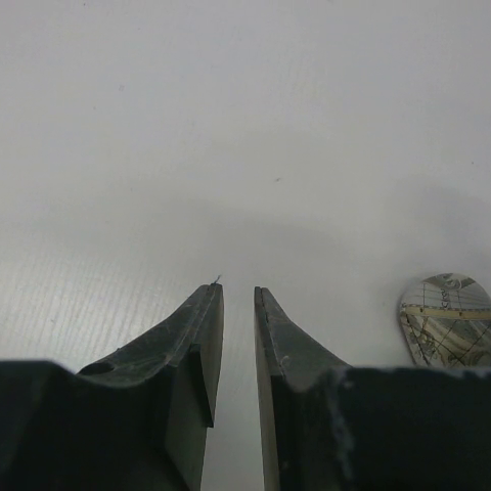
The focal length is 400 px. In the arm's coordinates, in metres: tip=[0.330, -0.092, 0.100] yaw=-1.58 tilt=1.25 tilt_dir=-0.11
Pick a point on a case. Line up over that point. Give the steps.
Case: at (448, 318)
Going straight down, the gripper lands at: (196, 328)
Gap right in the picture ≈ 0.147 m
Gap up in the picture ≈ 0.008 m
Picture right, in the arm's axes = (cos(yaw), sin(yaw)) = (cos(-1.58), sin(-1.58)) = (-0.009, -1.000)
Picture up, in the arm's axes = (-sin(yaw), cos(yaw)) = (1.000, -0.009)
Move = gap right × picture right + gap up × picture up = 0.147 × (-0.009, -1.000) + 0.008 × (1.000, -0.009) = (0.007, -0.147) m
New position = tip + move = (0.330, -0.092) + (0.007, -0.147) = (0.337, -0.239) m
Distance to move = √(0.007² + (-0.147)²) = 0.147 m
Already lined up (within 0.02 m)? 0.147 ≥ 0.02, so no
